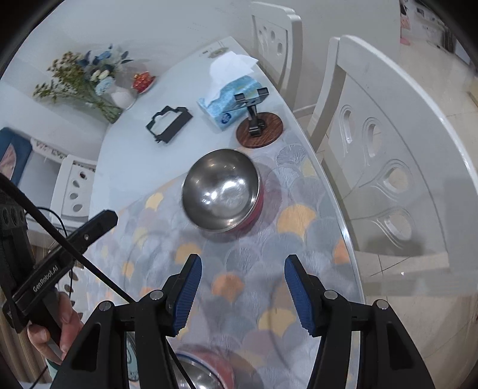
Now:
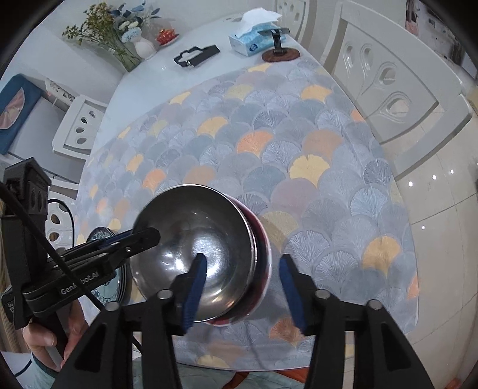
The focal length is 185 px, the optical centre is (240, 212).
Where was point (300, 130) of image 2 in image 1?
[272, 278]
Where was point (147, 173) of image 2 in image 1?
[141, 286]
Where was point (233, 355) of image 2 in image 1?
out of view
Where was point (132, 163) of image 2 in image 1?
[126, 269]
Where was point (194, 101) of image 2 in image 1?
[168, 211]
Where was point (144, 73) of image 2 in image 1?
[124, 133]
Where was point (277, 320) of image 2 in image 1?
out of view
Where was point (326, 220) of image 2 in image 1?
[287, 360]
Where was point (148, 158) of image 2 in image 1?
[139, 271]
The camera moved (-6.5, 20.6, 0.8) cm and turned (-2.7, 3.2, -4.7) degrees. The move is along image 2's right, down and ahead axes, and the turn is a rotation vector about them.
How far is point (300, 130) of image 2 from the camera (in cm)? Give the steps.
Same point in image 1: (272, 278)
Lens distortion: too large to triangulate
Estimated depth ≈ 24.3 cm
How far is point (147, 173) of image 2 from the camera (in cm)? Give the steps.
Same point in image 1: (141, 286)
Lens distortion: too large to triangulate
Estimated depth ≈ 32.5 cm
